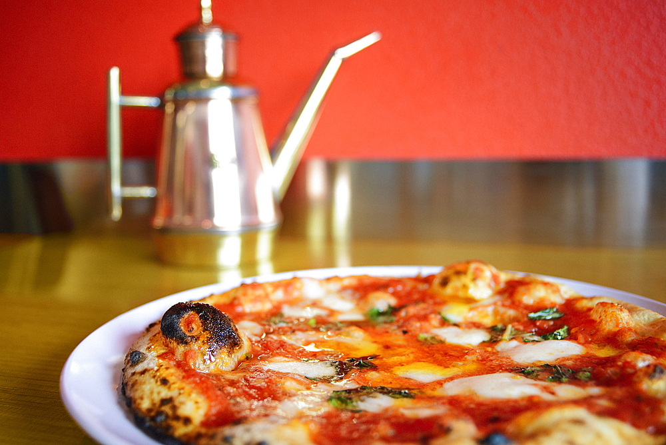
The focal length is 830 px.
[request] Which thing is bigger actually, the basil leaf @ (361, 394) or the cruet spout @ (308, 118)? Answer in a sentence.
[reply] I think the cruet spout.
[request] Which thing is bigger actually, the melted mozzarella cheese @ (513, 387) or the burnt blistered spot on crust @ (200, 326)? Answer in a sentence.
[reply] I think the melted mozzarella cheese.
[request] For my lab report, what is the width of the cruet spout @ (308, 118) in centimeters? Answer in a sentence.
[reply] That'd be about 1.7 cm.
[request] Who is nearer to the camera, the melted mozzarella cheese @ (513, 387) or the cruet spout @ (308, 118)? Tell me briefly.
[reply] The melted mozzarella cheese, by the look of it.
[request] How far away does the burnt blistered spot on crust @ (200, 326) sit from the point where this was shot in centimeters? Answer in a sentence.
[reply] The camera is 35.4 cm from the burnt blistered spot on crust @ (200, 326).
